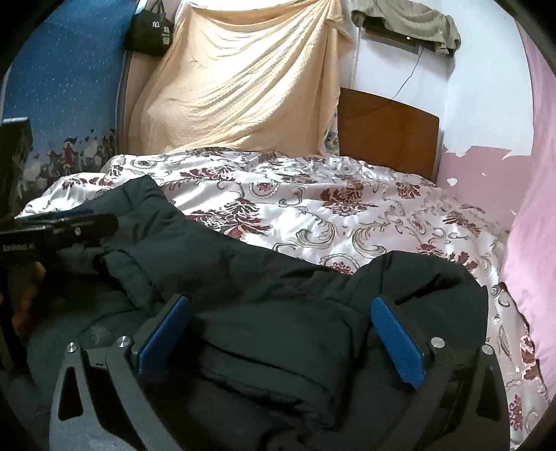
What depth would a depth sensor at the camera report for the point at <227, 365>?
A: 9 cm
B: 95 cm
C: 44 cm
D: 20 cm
A
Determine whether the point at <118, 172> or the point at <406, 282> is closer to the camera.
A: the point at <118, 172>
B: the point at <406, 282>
B
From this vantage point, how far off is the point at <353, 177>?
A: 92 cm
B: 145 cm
A
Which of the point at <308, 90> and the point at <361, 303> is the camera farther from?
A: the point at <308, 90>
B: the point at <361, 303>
A
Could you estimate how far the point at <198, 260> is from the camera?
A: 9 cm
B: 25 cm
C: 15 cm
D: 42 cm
C
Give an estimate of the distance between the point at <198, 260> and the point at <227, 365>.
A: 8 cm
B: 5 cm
A
